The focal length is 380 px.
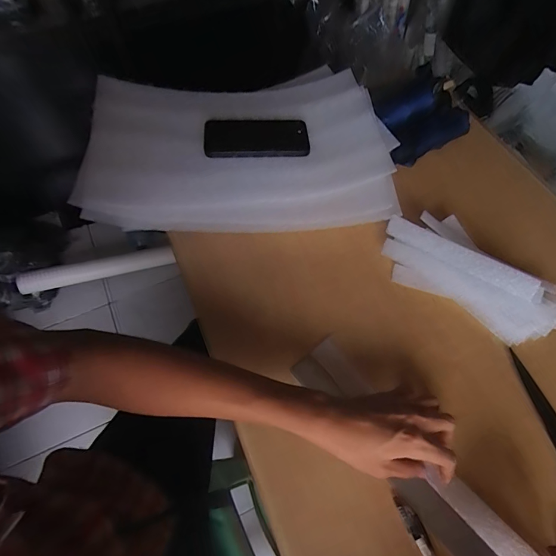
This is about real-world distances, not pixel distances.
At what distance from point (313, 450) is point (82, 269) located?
117.8cm

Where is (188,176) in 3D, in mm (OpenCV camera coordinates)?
(-123, -142, 552)

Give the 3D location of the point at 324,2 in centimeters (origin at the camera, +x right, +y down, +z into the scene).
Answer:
(14.8, -84.9, 119.2)

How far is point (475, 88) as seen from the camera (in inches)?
45.18

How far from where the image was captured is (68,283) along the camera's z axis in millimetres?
1316

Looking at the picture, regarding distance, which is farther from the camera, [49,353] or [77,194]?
[77,194]

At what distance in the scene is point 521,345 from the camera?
440mm

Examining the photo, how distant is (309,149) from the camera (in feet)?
1.913

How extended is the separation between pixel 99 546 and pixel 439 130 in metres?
0.688

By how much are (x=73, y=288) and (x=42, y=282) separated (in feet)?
0.284

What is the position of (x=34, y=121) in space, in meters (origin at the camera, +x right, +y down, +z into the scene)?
(-0.742, -0.478, 1.256)

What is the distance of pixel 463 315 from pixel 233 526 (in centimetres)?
46.1

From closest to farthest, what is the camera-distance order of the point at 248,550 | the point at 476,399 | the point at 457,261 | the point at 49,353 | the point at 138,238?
the point at 49,353, the point at 476,399, the point at 457,261, the point at 248,550, the point at 138,238

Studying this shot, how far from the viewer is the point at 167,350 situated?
1.227ft

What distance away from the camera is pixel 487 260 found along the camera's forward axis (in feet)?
1.483

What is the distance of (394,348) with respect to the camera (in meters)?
0.447

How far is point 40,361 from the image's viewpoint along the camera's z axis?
0.304 metres

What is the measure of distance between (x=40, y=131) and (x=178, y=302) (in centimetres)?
69.3

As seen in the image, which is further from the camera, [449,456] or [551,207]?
[551,207]

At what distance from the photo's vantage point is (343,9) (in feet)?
3.956

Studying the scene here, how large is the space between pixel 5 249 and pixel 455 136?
4.330 feet

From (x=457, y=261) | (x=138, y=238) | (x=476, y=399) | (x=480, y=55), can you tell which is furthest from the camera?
(x=138, y=238)
